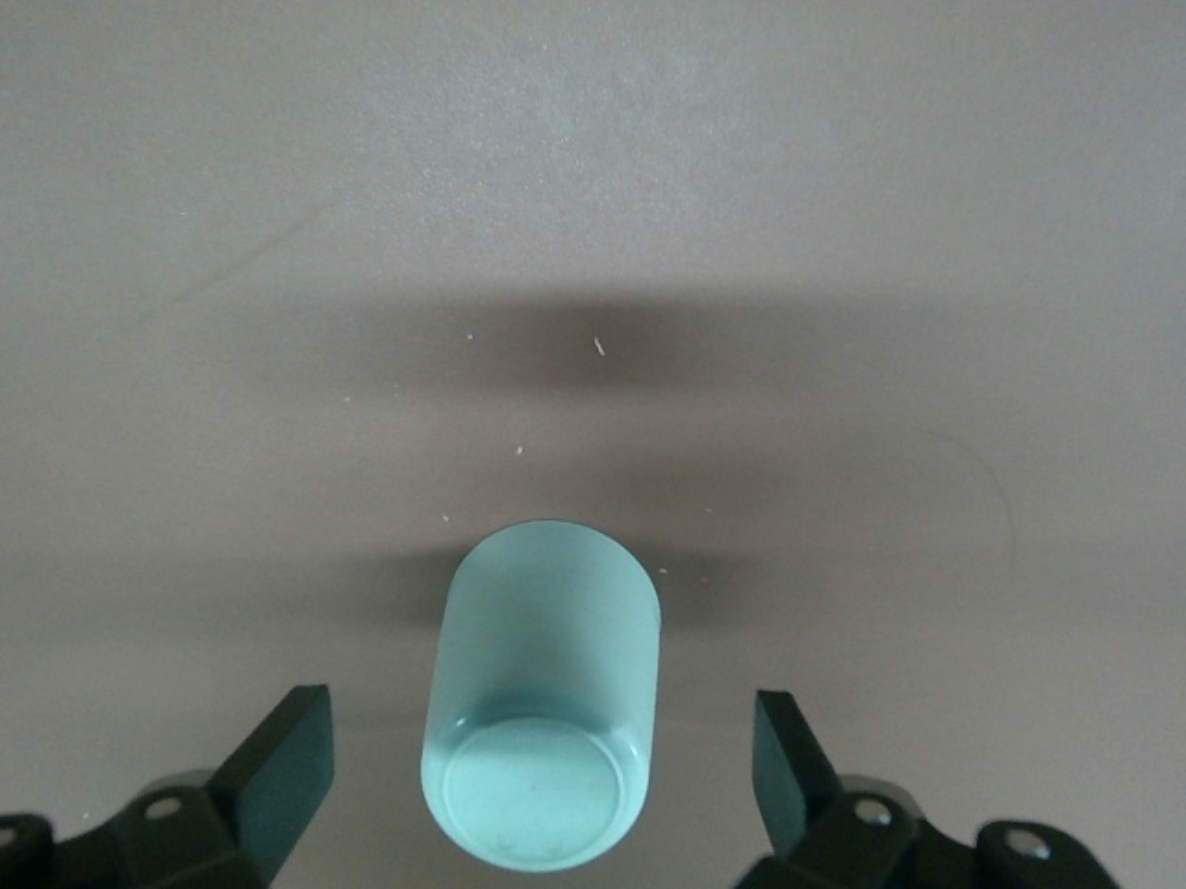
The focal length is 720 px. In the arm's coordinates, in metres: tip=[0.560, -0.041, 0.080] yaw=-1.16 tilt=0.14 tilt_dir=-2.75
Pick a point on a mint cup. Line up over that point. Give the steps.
Mint cup: at (545, 676)
Spot straight below the gripper: (550, 705)
Offset right in the image ≈ -0.001 m
Offset up in the image ≈ 0.002 m
Image right, in the arm's axes = (cos(yaw), sin(yaw)) = (cos(-1.16), sin(-1.16)) = (0.399, -0.917)
Image up, in the arm's axes = (-sin(yaw), cos(yaw)) = (0.917, 0.399)
Move = offset right · image right + offset up · image up = -0.001 · (0.399, -0.917) + 0.002 · (0.917, 0.399) = (0.001, 0.002) m
Target = tip + move = (0.560, -0.041) + (0.001, 0.002) = (0.561, -0.039) m
Length of the move = √(0.001² + 0.002²) = 0.002 m
Already lined up (within 0.02 m)? 0.002 < 0.02, so yes
